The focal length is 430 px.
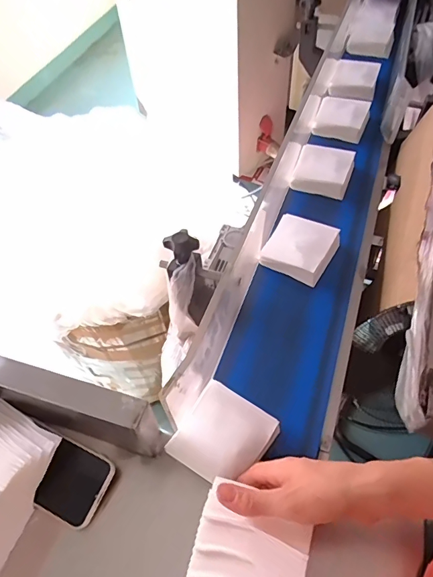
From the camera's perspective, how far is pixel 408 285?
0.579m

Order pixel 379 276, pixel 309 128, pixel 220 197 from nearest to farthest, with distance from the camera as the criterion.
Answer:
pixel 379 276, pixel 309 128, pixel 220 197

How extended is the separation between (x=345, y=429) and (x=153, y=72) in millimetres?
1801

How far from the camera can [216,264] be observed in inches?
31.33

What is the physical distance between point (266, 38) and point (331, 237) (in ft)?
4.223

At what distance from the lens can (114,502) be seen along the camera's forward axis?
48.3cm

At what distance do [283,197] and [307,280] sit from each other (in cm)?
18.8

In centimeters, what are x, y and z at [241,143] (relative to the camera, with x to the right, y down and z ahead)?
(11.4, -65.7, 194.7)

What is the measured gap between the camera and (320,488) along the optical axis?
35.5 cm

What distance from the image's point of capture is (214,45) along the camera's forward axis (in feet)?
5.505

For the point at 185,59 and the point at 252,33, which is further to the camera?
the point at 185,59

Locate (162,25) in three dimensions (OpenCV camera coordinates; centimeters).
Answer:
(-22.9, -111.8, 182.3)

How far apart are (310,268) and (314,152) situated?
27.1 centimetres

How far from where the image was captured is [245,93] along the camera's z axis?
68.60 inches

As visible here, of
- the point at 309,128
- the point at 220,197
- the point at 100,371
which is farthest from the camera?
the point at 220,197

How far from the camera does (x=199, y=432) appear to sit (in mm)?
477

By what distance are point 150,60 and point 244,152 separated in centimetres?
63.3

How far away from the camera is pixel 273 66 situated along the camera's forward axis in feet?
5.777

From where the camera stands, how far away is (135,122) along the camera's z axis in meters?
1.184

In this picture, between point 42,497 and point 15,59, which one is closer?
point 42,497

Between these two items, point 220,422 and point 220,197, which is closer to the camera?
point 220,422

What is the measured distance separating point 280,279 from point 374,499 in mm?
358

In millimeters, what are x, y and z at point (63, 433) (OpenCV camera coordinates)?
(-183, 174, 515)
